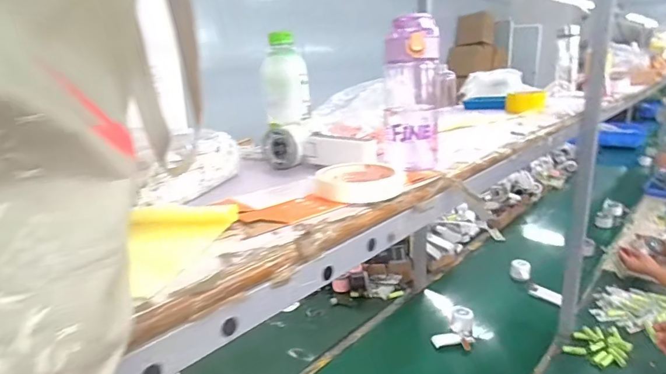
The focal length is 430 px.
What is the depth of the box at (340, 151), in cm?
59.6
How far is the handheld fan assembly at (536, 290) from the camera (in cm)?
135.1
